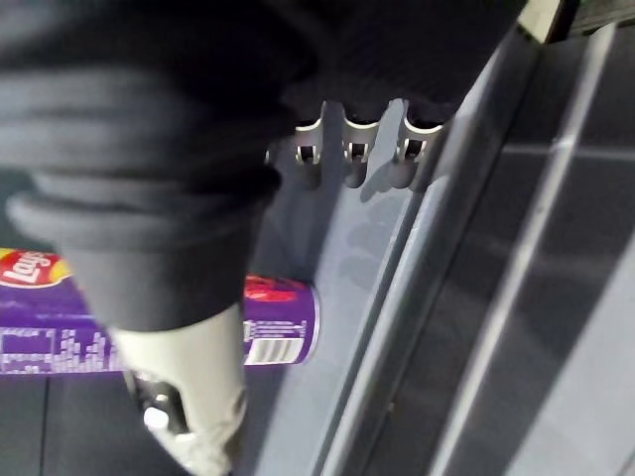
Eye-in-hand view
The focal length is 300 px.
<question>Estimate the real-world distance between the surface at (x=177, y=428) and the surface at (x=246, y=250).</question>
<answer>5 cm</answer>
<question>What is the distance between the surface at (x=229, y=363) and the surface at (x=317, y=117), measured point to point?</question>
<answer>10 cm</answer>
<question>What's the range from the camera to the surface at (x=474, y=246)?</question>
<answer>50 cm</answer>
